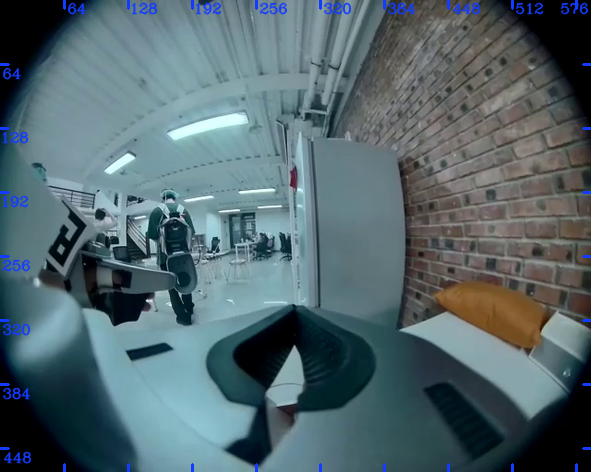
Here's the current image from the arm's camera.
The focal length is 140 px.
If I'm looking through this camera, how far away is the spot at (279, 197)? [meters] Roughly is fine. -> 3.9 meters
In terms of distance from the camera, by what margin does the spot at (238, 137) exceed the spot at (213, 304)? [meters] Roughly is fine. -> 0.3 meters
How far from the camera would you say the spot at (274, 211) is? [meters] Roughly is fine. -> 4.0 meters
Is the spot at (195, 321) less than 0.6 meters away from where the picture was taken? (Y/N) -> N
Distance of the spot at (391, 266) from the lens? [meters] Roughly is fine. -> 0.6 meters
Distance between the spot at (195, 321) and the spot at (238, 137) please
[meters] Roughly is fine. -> 3.1 meters
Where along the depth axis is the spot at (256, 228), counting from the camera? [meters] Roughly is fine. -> 4.0 meters
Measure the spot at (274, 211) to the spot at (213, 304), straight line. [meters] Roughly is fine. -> 2.9 meters
